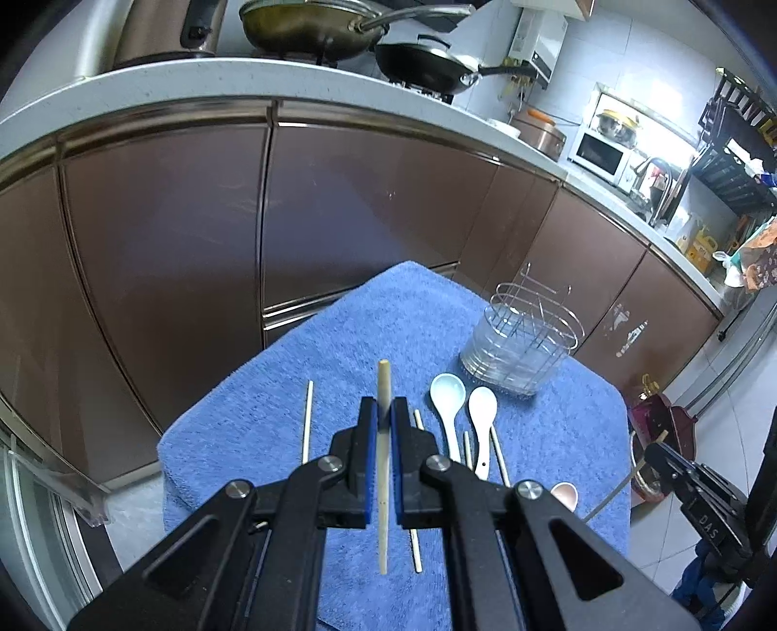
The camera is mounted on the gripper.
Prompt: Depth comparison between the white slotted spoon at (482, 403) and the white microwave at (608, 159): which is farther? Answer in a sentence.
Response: Ranking the white slotted spoon at (482, 403) and the white microwave at (608, 159) by depth, the farther comes out as the white microwave.

